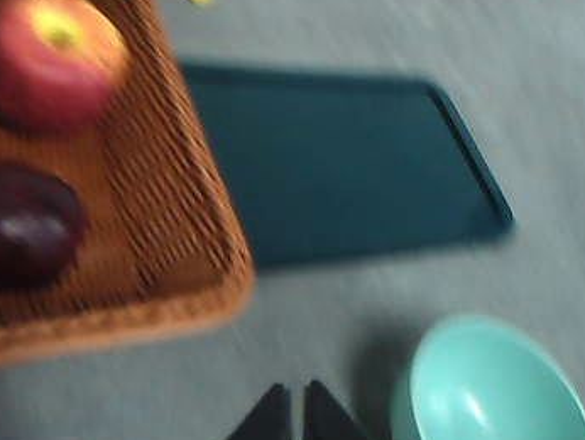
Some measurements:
Prompt: Find an apple. Give the pixel, then the depth in mm.
Response: (x=51, y=61), 372 millimetres

Prompt: From where this photo was taken, how far away is the spot at pixel (x=218, y=285)?
Response: 361 millimetres

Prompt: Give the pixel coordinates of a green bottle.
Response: not in frame

Prompt: Could you estimate how far the spot at pixel (x=448, y=51) is from the camera?
Response: 692 millimetres

